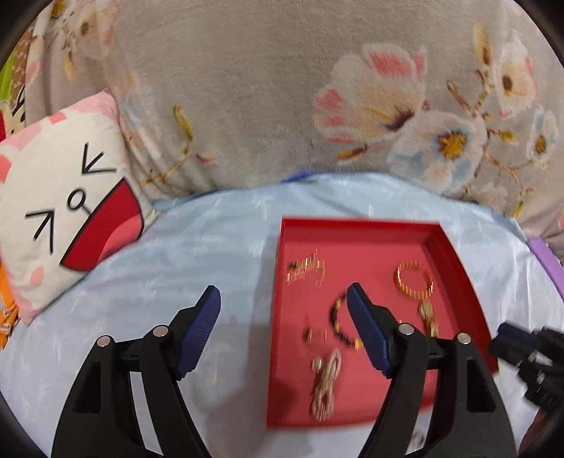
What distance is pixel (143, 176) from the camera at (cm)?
40.3 centimeters.
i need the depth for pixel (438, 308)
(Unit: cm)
21.6 centimeters.
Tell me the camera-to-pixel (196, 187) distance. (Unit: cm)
40.6 centimeters.
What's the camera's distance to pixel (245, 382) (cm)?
17.0 centimeters.
